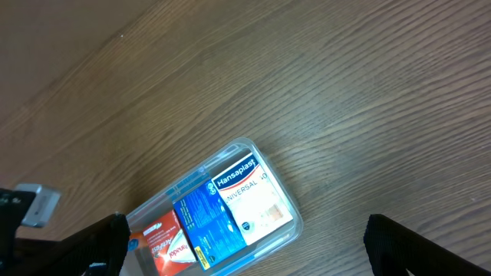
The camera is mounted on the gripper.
Q1. the red box at (174, 257) less than 68 cm from the end effector fingertips
Reply YES or NO.
A1. YES

Q2. How far must the end effector move forward until its tips are level with the blue box at (202, 209)?
A2. 22.4 cm

Q3. How far is the blue box at (202, 209) laterally from where the fingertips are?
A3. Left: 6.4 cm

